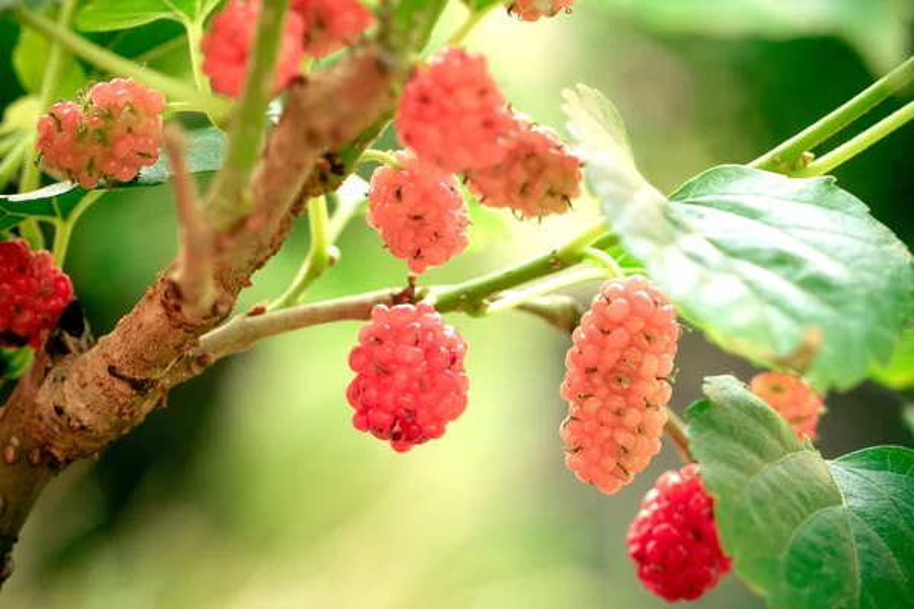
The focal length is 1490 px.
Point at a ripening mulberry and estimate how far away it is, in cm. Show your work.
Location: (619, 382)
Edges: (600, 489), (637, 276)
Span in pixels = sqrt((637 - 600)^2 + (489 - 276)^2) = 216 px
True span: about 2.5 cm
Distance from the camera = focal length * true span / span in pixels = 1490 * 2.5 / 216 = 17.2 cm
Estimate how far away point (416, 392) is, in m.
0.173
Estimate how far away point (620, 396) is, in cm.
17.1
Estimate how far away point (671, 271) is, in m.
0.150
